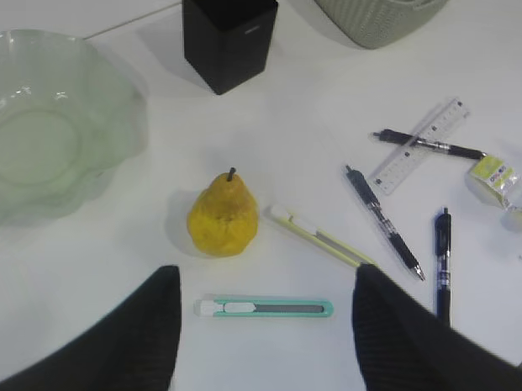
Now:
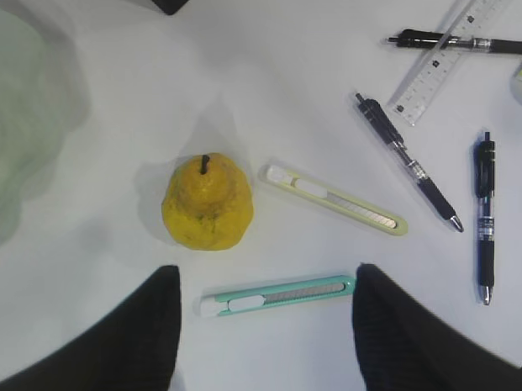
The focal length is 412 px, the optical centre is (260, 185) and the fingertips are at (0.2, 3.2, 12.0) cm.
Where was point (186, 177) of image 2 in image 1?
[215, 182]
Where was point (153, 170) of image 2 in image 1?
[183, 195]
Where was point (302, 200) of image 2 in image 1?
[295, 236]
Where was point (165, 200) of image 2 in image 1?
[191, 210]
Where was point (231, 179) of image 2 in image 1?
[246, 196]
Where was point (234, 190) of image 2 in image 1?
[246, 205]
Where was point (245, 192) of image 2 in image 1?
[254, 213]
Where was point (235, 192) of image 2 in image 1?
[247, 207]
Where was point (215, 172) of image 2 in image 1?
[237, 183]
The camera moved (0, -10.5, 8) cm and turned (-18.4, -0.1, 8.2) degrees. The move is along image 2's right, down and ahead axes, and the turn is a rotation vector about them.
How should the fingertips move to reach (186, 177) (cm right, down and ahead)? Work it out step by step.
Match in image 1: (215, 182)
Lens distortion: small
With the camera's turn undone = (215, 182) rotated by (18.4, 0.1, -8.2) degrees = (204, 52)
Shift in y = 52 − 177 = -125 px
Pixels from centre = 52 − 185 = -133 px
Depth = (focal length × move down − pixels from centre × move ahead) ÷ shift = (412 × (-10.5) − (-133) × 8) ÷ (-125) = (-4326 − (-1064)) ÷ (-125) = -3262 ÷ (-125) = 26.1 cm
Right of the camera = (x − centre x) × depth ÷ focal length = (186 − 260) × 26.1 ÷ 412 = -4.7 cm
Down from the camera = (y − centre y) × depth ÷ focal length = (177 − 185) × 26.1 ÷ 412 = -0.5 cm
From the fingertips = (right, down, depth) − fingertips = (-4.7, -0.5, 26.1) − (0.2, 3.2, 12.0) = (-4.9, -3.7, 14.1) cm
Is that point where the fingertips would close? no
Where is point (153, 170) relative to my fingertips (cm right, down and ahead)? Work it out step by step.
Match in image 1: (183, 195)
Lens distortion: small
With the camera's turn undone = (183, 195) rotated by (18.4, 0.1, -8.2) degrees = (173, 71)
Shift in y = 71 − 170 = -99 px
Pixels from centre = 71 − 185 = -114 px
Depth = (focal length × move down − pixels from centre × move ahead) ÷ shift = (412 × (-10.5) − (-114) × 8) ÷ (-99) = (-4326 − (-912)) ÷ (-99) = -3414 ÷ (-99) = 34.5 cm
Right of the camera = (x − centre x) × depth ÷ focal length = (153 − 260) × 34.5 ÷ 412 = -9.0 cm
Down from the camera = (y − centre y) × depth ÷ focal length = (170 − 185) × 34.5 ÷ 412 = -1.3 cm
From the fingertips = (right, down, depth) − fingertips = (-9.0, -1.3, 34.5) − (0.2, 3.2, 12.0) = (-9.2, -4.5, 22.5) cm
Is that point where the fingertips would close? no
